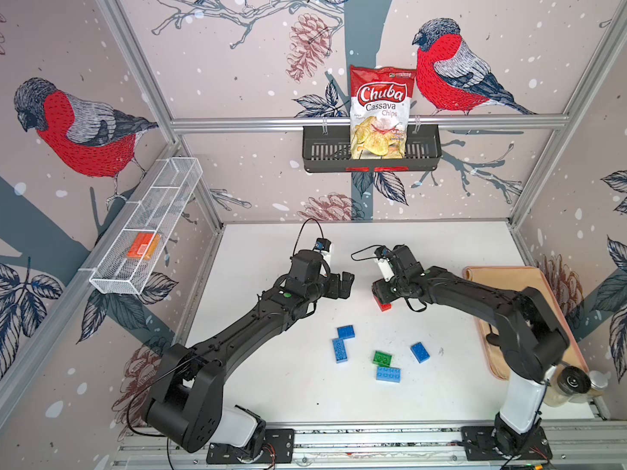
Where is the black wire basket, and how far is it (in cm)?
(323, 148), 96.3 cm
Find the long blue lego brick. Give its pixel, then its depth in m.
(340, 356), 0.880 m
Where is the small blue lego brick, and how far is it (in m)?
(346, 332), 0.915 m
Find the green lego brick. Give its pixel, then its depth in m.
(382, 359), 0.875 m
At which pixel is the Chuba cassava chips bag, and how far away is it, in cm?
(380, 96), 86.6 cm
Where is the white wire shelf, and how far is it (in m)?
(124, 268), 0.708 m
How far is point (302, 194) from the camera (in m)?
1.199
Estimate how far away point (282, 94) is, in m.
0.913
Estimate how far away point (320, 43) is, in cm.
82.0
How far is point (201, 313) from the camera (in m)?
0.980
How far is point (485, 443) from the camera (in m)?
0.742
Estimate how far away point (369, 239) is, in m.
1.240
